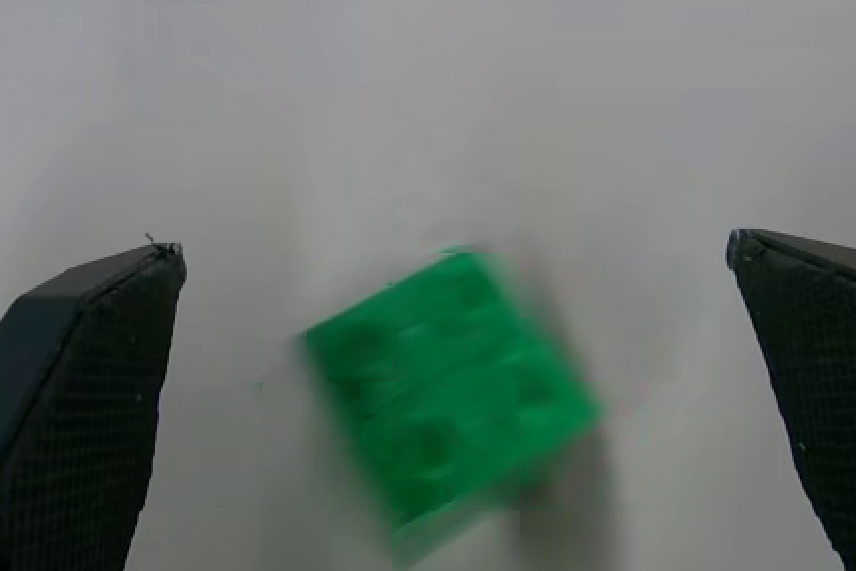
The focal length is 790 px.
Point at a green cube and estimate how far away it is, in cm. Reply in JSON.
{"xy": [453, 397], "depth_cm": 12.0}
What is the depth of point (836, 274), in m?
0.079
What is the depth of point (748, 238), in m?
0.100
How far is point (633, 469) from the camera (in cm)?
13.9
